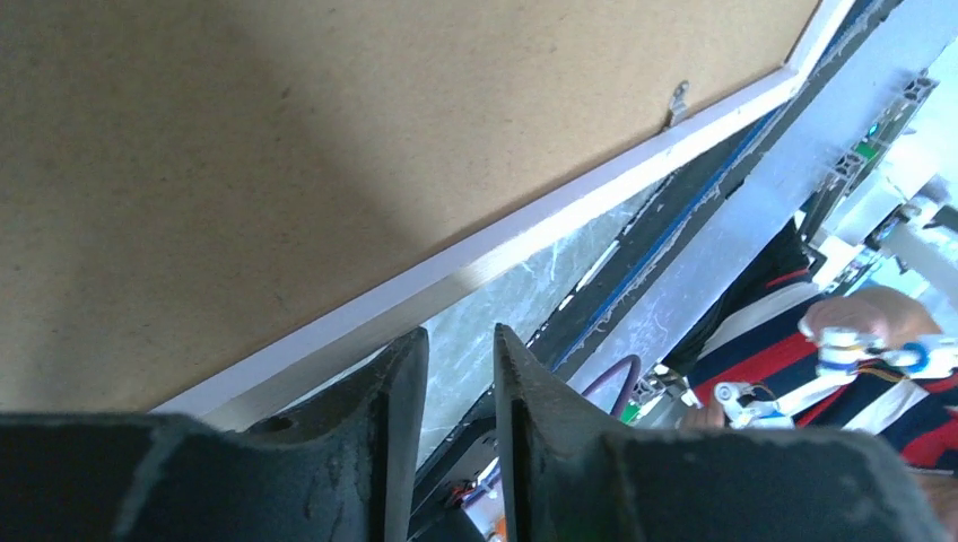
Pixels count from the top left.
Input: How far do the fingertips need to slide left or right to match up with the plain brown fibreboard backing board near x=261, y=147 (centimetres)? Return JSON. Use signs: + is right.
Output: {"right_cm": -3.0}
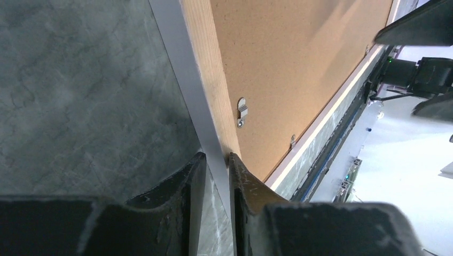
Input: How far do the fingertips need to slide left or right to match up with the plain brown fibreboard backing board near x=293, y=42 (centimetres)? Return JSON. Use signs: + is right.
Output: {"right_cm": 5.7}
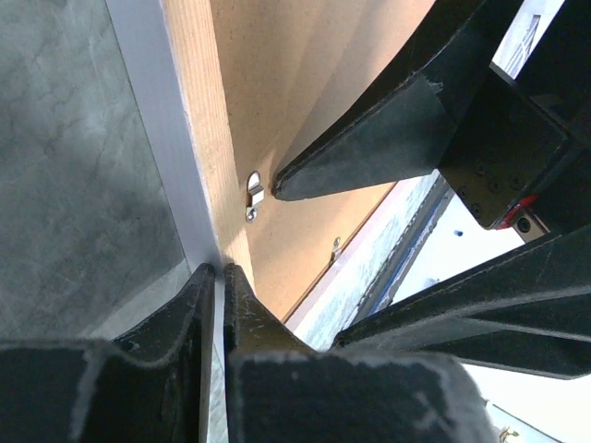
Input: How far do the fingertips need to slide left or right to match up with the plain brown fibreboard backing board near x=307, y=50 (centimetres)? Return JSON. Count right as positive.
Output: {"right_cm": 3.3}
